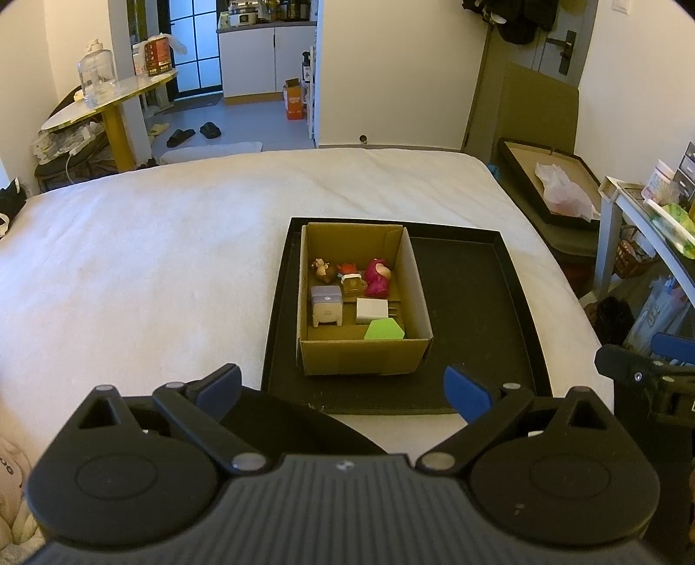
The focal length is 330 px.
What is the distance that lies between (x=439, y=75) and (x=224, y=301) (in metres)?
1.697

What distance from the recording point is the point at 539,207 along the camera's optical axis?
72.6cm

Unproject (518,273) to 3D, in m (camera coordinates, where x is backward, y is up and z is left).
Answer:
(-0.557, 0.033, -0.336)

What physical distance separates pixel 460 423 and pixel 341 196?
1.697ft

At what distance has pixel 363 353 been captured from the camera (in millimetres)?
358

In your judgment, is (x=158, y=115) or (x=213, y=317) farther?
(x=158, y=115)

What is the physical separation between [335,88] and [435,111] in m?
0.586

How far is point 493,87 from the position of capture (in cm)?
134.8

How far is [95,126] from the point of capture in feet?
3.632

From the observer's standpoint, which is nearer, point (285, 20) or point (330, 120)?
point (330, 120)

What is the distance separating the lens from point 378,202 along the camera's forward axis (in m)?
0.681

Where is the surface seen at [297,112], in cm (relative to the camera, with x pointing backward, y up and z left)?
(-206.7, 128.6, 33.3)

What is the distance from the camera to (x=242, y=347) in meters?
0.434

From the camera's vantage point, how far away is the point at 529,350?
44.5 cm

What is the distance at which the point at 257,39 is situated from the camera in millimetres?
1968

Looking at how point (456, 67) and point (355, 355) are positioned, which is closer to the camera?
point (355, 355)

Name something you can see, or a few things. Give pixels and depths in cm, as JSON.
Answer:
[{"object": "white charger", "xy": [372, 310], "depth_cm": 45.4}, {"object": "tray", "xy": [474, 313], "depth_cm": 49.2}, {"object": "soft bed", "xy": [152, 261], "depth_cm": 53.7}, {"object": "grey toy", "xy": [326, 307], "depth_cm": 42.8}, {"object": "box", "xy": [363, 357], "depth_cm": 36.3}]

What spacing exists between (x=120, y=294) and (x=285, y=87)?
2.077 meters
